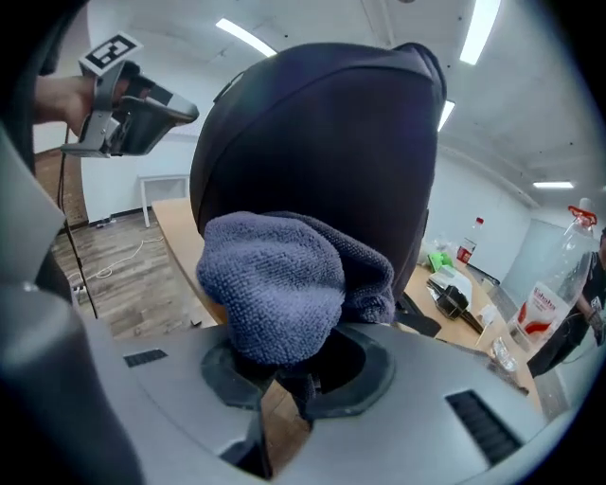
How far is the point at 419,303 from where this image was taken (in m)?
0.212

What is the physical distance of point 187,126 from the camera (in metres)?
1.936

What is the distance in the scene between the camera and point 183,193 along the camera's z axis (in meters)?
2.504

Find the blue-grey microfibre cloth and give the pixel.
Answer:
(283, 280)

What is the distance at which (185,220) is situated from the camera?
0.335m
